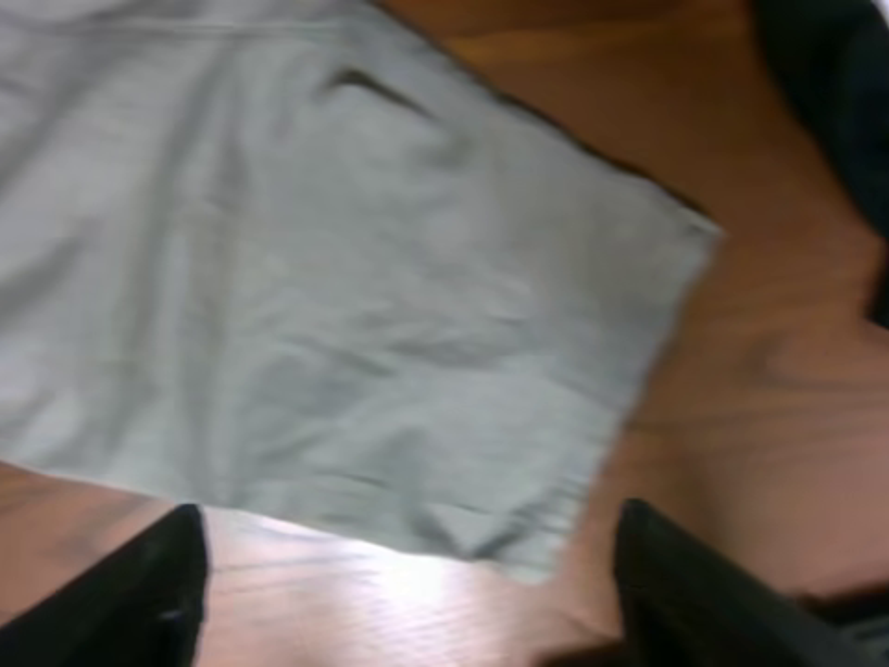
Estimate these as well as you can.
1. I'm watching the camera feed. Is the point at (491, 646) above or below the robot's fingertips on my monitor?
below
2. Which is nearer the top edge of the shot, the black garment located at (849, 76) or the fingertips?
the black garment located at (849, 76)
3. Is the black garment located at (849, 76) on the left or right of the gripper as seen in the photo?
right
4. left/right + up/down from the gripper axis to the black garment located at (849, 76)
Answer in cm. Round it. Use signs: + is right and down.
25, -6
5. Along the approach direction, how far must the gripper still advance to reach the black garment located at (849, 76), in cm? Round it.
29
